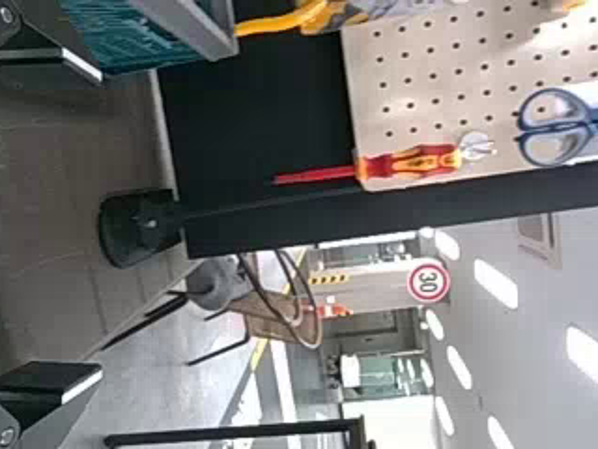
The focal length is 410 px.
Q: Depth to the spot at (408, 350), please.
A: 5697 mm, roughly.
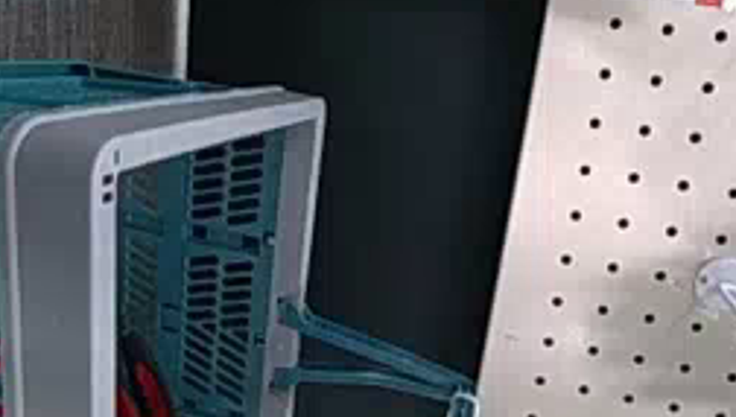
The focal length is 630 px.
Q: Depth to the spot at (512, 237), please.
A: 406 mm, roughly.
